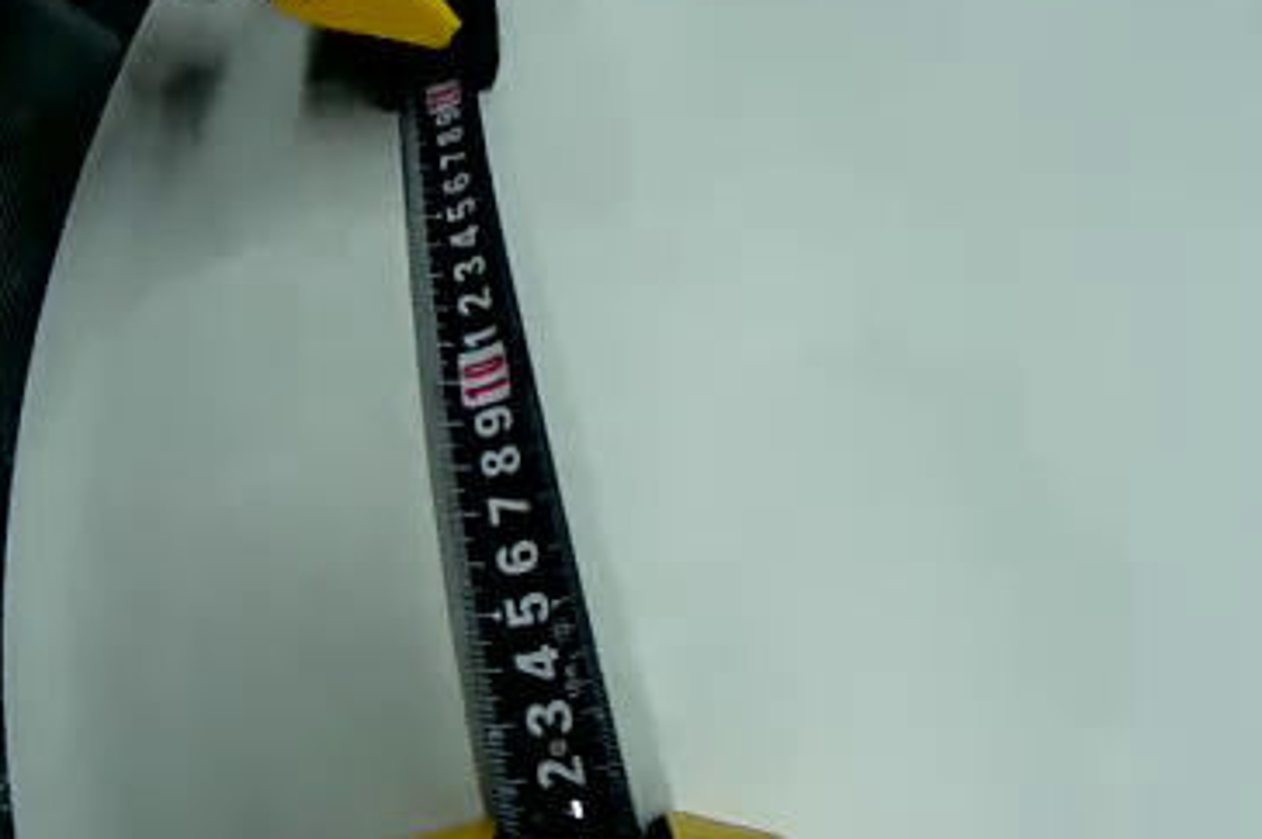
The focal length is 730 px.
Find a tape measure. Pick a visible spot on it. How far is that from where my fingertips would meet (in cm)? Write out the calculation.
Where the fingertips would meet: at (611, 811), depth ~ 12.5 cm
Tape measure: at (542, 719), depth ~ 12.0 cm
Forward = object depth - fingertip depth = 12.0 - 12.5 = -0.5 cm
Right of the fingertips ~ -1.2 cm
Down from the fingertips ~ -2.0 cm
Distance = sqrt(forward**2 + right**2 + down**2) = sqrt((-0.5)**2 + (-1.2)**2 + (-2.0)**2) = 2.4 cm
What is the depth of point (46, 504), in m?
0.16
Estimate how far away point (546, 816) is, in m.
0.11
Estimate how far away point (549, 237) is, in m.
0.18
